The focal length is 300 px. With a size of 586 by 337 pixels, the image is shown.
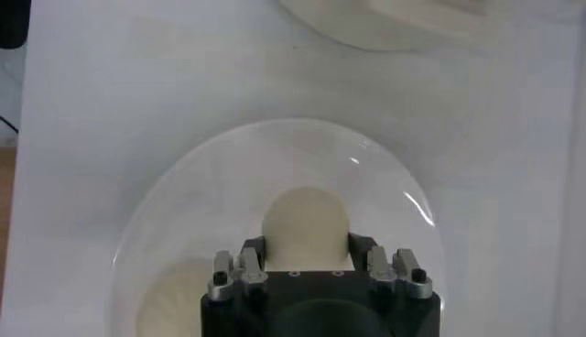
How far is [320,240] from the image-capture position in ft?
0.756

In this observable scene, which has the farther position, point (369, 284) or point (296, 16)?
point (296, 16)

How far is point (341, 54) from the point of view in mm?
292

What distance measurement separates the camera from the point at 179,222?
255 millimetres

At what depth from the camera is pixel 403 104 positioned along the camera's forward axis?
1.011 ft

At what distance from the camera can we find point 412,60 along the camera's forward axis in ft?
1.014

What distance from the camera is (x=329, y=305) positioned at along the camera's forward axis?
0.139 metres

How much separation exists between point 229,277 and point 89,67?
0.697 feet

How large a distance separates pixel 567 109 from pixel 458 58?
6.42 inches

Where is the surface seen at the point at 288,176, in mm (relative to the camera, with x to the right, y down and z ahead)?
(-6, 2, 271)

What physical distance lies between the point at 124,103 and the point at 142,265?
13.5 centimetres

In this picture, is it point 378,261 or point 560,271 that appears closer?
point 378,261

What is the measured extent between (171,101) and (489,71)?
1.095 feet

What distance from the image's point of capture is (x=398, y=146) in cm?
30.8

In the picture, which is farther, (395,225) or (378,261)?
(395,225)

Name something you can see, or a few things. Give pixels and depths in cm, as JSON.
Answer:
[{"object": "plate", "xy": [183, 193], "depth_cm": 25.3}]

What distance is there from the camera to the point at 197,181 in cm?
25.4

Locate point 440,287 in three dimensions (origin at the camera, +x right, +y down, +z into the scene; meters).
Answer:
(0.152, 0.118, 0.313)
